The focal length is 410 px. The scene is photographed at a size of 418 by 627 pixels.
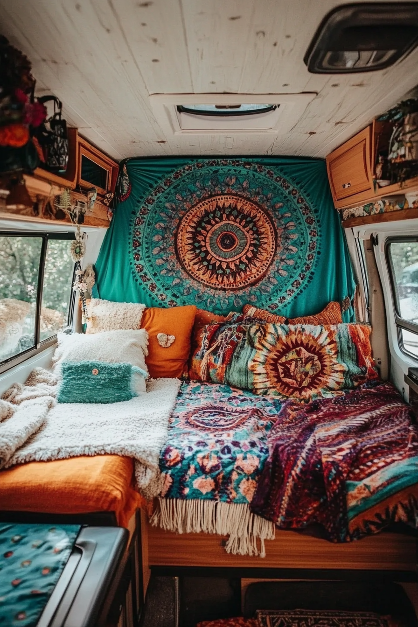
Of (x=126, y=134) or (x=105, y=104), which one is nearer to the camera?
(x=105, y=104)

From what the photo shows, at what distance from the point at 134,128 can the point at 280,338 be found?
1.62 meters

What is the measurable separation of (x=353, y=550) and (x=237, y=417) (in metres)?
0.86

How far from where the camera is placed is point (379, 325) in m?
2.97

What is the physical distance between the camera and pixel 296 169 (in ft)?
10.3

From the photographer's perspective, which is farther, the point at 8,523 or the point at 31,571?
the point at 8,523

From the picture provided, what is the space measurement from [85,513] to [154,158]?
2.52 m

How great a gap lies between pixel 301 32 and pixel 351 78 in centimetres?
41

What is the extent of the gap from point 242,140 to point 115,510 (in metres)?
2.27

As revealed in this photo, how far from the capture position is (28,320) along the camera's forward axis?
2.74 m

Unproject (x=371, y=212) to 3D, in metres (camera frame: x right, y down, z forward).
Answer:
(0.98, -0.61, 2.46)

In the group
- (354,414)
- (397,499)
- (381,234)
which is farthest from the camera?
(381,234)

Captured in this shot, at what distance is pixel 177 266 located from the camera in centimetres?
327

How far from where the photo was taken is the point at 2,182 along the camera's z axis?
57.4 inches

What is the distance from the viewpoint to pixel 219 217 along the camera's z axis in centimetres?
323

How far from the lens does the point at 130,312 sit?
3045mm

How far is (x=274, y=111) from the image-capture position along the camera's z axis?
7.25 feet

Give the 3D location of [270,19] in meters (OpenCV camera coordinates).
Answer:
(0.19, -0.90, 1.25)

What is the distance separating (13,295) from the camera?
8.25ft

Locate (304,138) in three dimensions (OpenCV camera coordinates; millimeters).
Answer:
(608, -1110, 2584)

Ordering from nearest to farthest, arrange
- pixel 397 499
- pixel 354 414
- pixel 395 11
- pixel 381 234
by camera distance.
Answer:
pixel 395 11 → pixel 397 499 → pixel 354 414 → pixel 381 234

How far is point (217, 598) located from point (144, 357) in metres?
1.51

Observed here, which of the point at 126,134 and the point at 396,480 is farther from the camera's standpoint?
the point at 126,134
